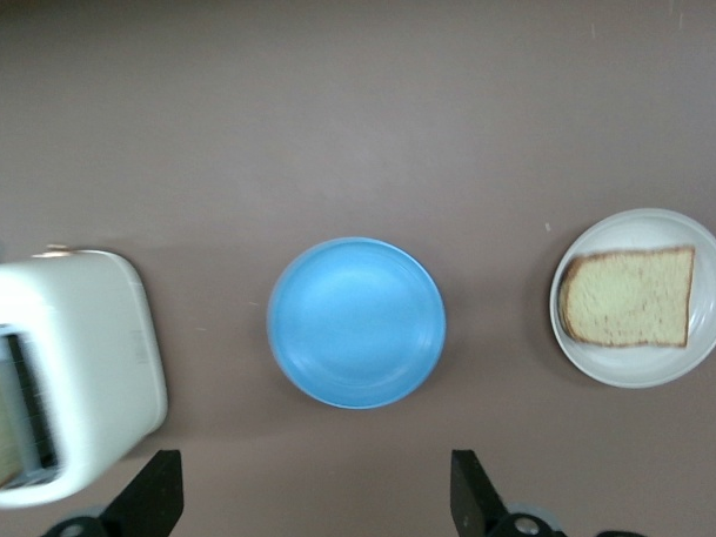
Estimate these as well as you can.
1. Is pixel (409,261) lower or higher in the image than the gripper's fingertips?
higher
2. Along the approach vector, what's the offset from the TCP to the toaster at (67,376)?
23.5 cm
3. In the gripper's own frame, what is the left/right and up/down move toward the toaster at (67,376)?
left: 23.9 cm; down: 3.8 cm
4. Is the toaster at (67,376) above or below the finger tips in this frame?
above
